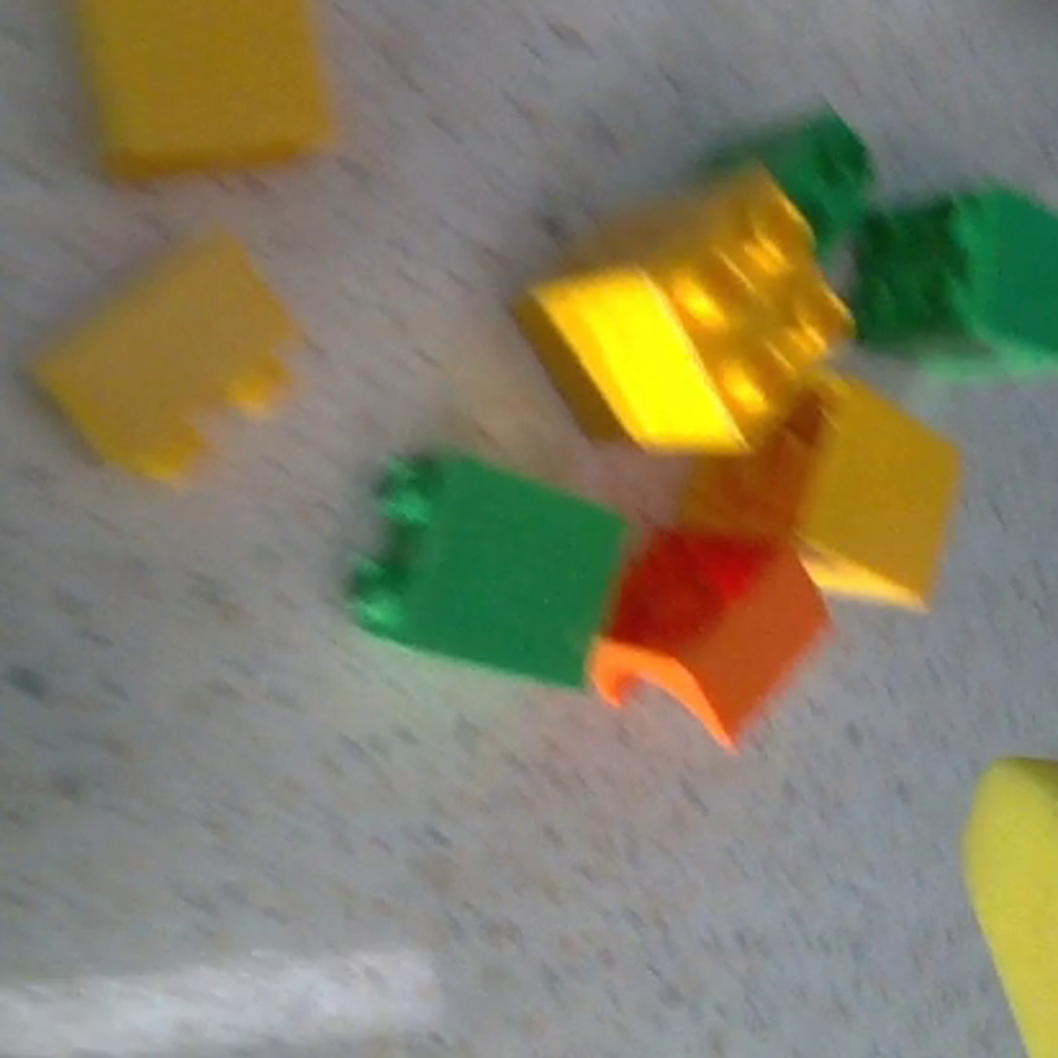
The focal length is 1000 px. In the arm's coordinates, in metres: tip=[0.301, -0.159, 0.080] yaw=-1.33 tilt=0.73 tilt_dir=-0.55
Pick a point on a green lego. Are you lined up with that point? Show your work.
Green lego: at (496, 566)
Spot straight below the gripper: (225, 671)
Offset right in the image ≈ 0.039 m
Offset up in the image ≈ 0.015 m
Image right, in the arm's axes = (cos(yaw), sin(yaw)) = (cos(-1.33), sin(-1.33)) = (0.238, -0.971)
Image up, in the arm's axes = (-sin(yaw), cos(yaw)) = (0.971, 0.238)
Move = offset right × image right + offset up × image up = 0.039 × (0.238, -0.971) + 0.015 × (0.971, 0.238) = (0.024, -0.034) m
New position = tip + move = (0.301, -0.159) + (0.024, -0.034) = (0.325, -0.193) m
Distance to move = √(0.024² + (-0.034)²) = 0.042 m
Lined up (within 0.02 m)? 0.042 ≥ 0.02, so no
